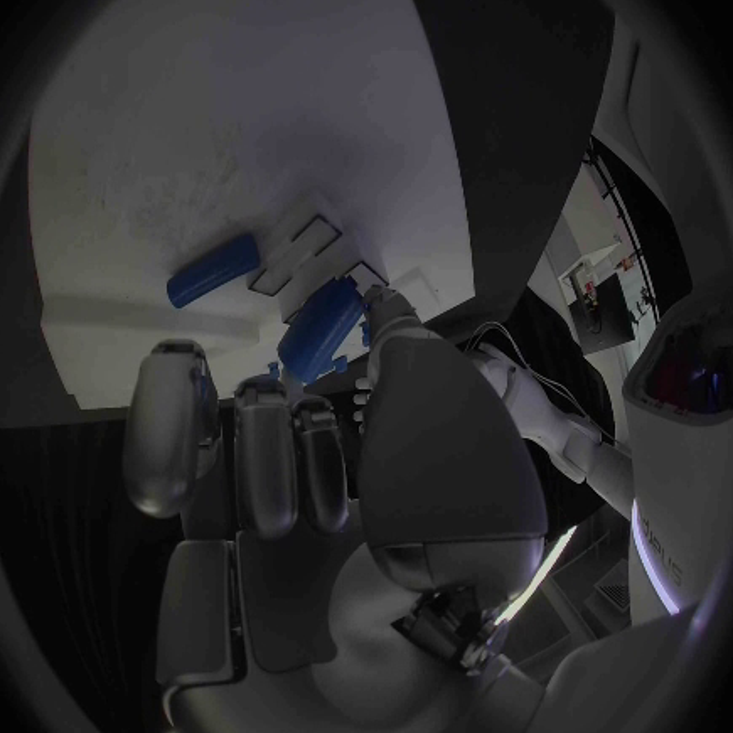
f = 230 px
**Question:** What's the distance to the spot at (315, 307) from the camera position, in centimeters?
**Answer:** about 13.0cm

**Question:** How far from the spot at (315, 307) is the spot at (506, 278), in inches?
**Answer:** about 11.7in

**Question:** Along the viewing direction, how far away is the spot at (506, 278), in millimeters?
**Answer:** about 291mm

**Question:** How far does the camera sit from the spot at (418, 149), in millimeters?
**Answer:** about 87mm

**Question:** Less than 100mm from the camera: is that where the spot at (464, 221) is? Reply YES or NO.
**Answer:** NO

